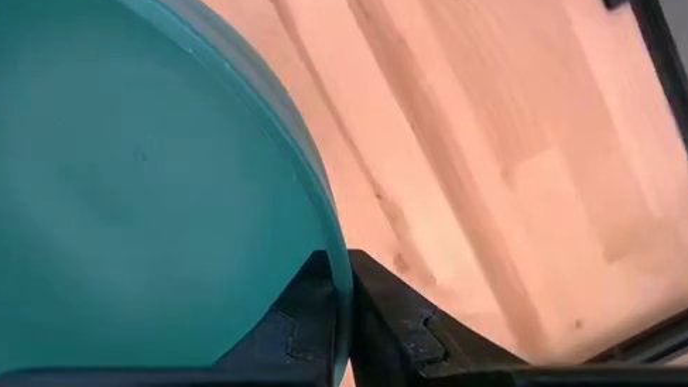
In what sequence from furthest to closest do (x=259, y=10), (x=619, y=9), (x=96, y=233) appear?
(x=619, y=9) > (x=259, y=10) > (x=96, y=233)

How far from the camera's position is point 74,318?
5.62 inches

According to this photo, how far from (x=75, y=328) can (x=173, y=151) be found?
0.232 feet

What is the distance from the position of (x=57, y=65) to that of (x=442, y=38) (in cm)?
28.1

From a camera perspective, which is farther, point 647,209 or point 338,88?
point 647,209

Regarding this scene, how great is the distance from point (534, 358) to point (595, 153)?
174mm

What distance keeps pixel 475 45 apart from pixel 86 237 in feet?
0.98

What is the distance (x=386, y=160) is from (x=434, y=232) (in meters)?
0.07

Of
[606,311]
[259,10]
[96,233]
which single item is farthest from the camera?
[606,311]

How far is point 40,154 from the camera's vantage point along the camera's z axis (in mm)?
130

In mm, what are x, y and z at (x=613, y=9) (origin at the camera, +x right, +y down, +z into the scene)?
(198, -136, 352)

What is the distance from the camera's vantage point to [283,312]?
71 mm

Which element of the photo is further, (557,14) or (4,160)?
(557,14)

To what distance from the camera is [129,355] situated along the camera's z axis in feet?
0.47

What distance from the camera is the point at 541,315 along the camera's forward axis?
0.39m

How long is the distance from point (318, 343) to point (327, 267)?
0.101ft

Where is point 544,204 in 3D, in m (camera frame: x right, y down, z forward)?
(0.156, 0.008, 0.372)

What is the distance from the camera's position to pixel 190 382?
34 millimetres

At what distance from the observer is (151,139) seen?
4.92 inches

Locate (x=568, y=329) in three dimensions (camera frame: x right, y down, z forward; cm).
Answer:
(18.5, 11.3, 39.3)

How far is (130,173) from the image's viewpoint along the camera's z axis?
133mm

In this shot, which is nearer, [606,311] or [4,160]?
[4,160]

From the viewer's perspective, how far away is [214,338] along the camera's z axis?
0.460 feet
